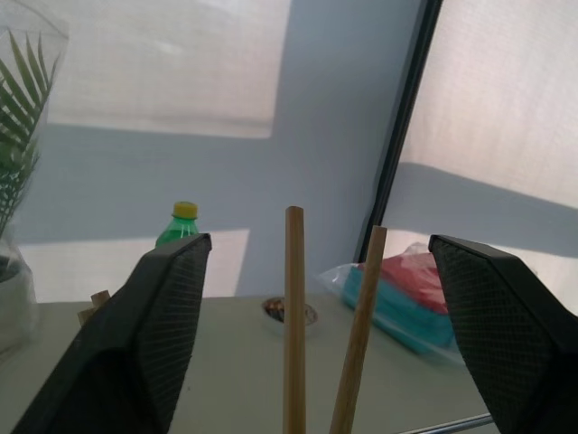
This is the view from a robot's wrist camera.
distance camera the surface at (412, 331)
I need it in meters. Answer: 0.498
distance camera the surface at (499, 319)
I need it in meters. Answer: 0.071
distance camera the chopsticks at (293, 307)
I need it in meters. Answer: 0.130
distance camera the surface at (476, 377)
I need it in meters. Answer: 0.080
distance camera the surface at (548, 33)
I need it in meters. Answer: 0.902
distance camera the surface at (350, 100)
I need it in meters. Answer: 0.808
